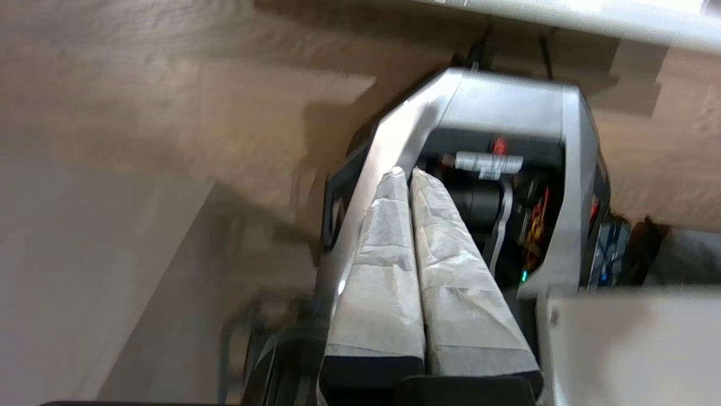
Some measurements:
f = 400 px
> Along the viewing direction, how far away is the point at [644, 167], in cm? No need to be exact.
It's roughly 107 cm from the lens.
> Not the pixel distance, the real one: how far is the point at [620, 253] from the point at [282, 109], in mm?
Roughly 1011 mm in a straight line.
